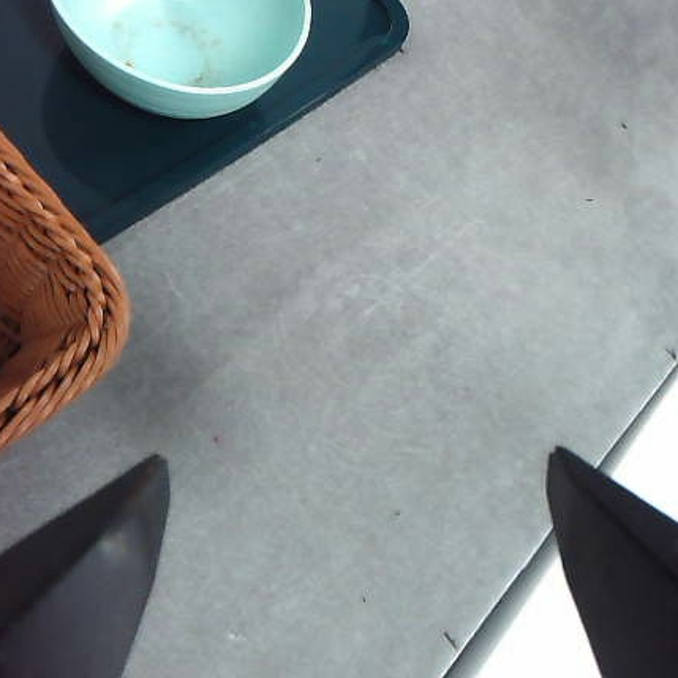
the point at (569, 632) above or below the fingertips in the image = Below
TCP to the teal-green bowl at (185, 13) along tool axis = 310 mm
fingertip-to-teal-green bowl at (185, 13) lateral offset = Left by 95 mm
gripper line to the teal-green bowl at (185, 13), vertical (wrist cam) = Up by 80 mm
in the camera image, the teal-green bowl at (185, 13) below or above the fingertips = Above
